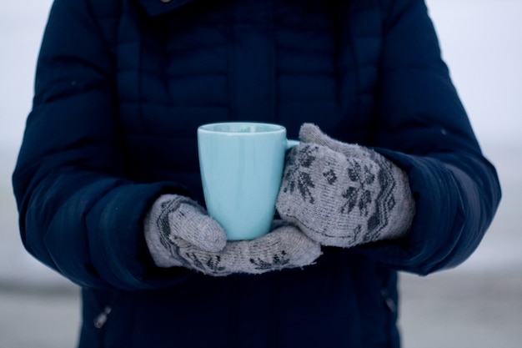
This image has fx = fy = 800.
Identify whichever of the spot at <290, 98> and the spot at <249, 207> lies farther from the camera.
=> the spot at <290, 98>
How much extra distance from the camera does the spot at <181, 295> have compared with the gray mitten with snowflake pattern at <211, 244>?
=> 8 inches
nearer the camera? the spot at <125, 37> or the mug rim at <239, 123>
=> the mug rim at <239, 123>
how far the spot at <125, 37> from the gray mitten with snowflake pattern at <211, 244>
=> 13 inches
Tell me how far it is between the spot at <249, 207> and the mug rim at <239, 123>.
=> 4 inches
